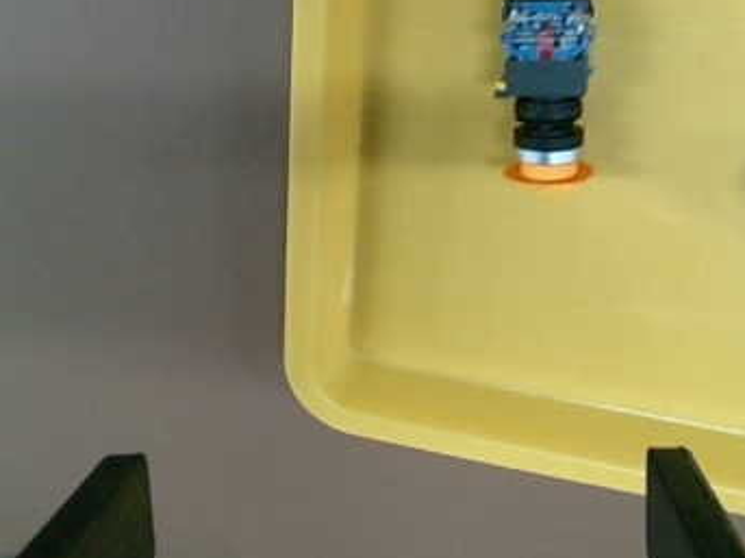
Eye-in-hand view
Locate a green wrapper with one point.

This image doesn't seem to have a green wrapper in it.

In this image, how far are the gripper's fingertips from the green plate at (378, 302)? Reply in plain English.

I can't find the green plate in this picture.

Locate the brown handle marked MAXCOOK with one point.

I don't see any brown handle marked MAXCOOK in this image.

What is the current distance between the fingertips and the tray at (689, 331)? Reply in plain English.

Measured at the fingertips, my distance to the tray at (689, 331) is 256 mm.

